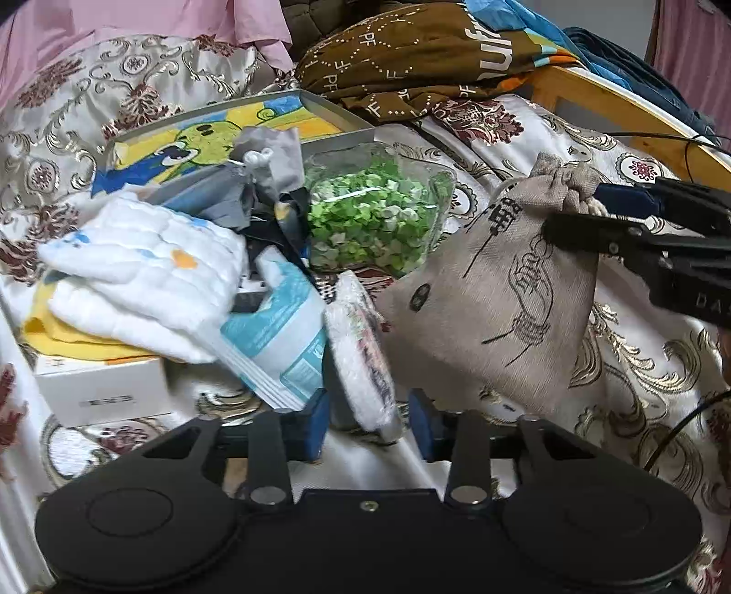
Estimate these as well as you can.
The range from the camera to the white quilted cloth at 146,274 is 14 cm.
Looking through the camera, pixel 426,421 is about 10 cm away.
The sack at 498,302 appears at a camera distance of 14 cm.
Between the white box at 101,393 and the floral bedspread at 631,366, the one more in the foreground is the white box.
Looking through the camera, pixel 640,153 is about 32 cm away.
When pixel 618,351 and pixel 455,59 are compared by camera distance, the farther is pixel 455,59.
Measured point to point, the white box at 101,393 and the sack at 498,302 are 19 cm apart.
